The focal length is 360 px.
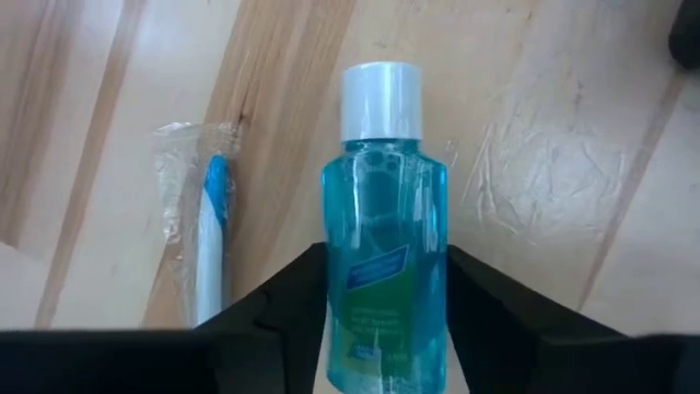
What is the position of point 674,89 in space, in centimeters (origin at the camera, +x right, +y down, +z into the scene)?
(8.2, -2.8, 9.0)

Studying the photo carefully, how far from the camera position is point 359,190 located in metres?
0.09

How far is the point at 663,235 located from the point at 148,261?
0.16 m

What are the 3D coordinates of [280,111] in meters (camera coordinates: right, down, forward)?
(-0.022, -0.027, 0.110)

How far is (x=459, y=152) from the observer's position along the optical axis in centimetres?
10.1

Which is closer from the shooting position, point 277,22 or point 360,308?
point 360,308

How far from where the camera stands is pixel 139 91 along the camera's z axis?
0.12 m

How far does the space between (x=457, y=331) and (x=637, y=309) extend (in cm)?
5.0

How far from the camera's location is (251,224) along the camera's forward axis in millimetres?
115

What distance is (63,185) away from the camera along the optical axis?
0.13 metres

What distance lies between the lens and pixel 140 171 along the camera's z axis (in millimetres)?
121

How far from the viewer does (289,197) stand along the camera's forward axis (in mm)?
112

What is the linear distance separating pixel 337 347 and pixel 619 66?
102 mm

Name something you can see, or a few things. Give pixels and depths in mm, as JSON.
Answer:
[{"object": "wrapped toothbrush", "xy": [210, 234], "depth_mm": 108}]

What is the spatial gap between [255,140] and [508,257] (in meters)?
0.08

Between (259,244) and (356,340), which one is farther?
(259,244)

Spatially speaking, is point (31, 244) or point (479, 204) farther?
point (31, 244)

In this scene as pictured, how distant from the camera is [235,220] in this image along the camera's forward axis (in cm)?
11.6
